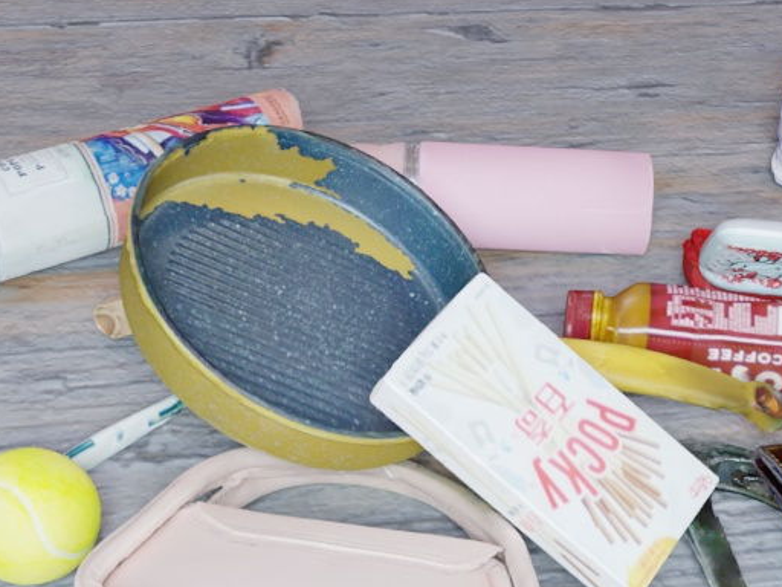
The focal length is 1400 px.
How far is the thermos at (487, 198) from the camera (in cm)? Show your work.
Opposite edges: (355, 144), (651, 160)
Physical size across the line of sight ~ 18.6 cm
Size in pixels = sqrt((651 - 355)**2 + (160 - 144)**2) = 296 px
Depth = focal length * physical size / size in pixels = 1400 * 18.6 / 296 = 88.0 cm
